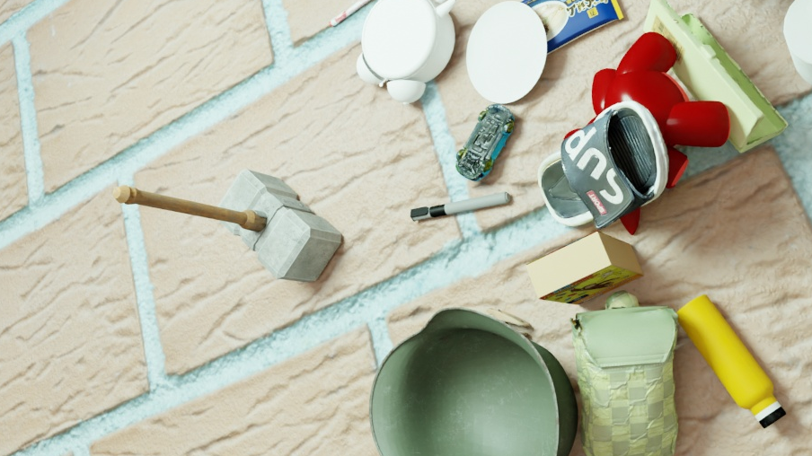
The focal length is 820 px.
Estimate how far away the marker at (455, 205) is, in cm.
107.7
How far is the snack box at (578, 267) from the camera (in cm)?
92.5
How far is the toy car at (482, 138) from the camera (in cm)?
107.1
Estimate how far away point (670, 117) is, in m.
0.879
